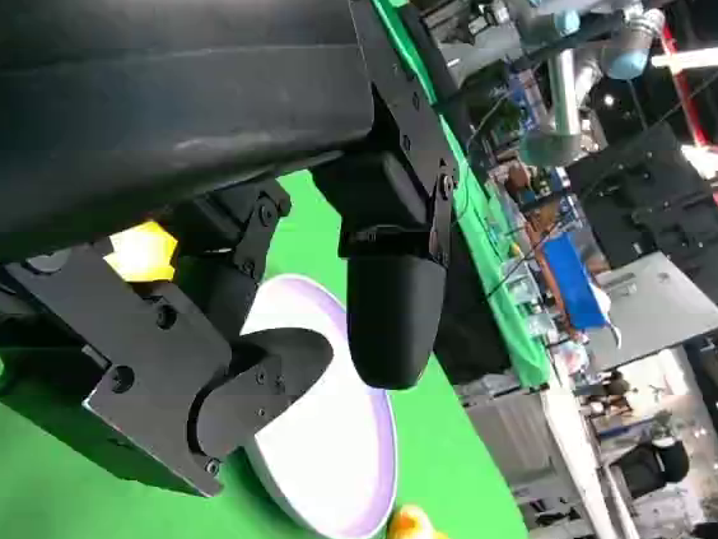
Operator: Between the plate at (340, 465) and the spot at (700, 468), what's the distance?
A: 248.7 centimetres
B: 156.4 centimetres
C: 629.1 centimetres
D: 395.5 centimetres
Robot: D
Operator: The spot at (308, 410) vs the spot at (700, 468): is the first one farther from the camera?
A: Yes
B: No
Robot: B
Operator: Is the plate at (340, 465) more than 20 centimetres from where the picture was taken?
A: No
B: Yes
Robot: B
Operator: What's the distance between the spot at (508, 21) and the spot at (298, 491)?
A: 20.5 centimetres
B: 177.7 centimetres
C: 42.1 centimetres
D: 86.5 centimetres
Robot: B
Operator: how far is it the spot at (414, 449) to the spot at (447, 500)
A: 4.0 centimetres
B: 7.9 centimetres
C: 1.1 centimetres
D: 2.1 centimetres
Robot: B
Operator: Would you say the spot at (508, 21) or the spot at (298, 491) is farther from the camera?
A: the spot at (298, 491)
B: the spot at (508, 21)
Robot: B
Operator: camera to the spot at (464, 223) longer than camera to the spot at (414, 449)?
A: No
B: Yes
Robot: B
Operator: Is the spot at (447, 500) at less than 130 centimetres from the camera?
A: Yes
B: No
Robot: A
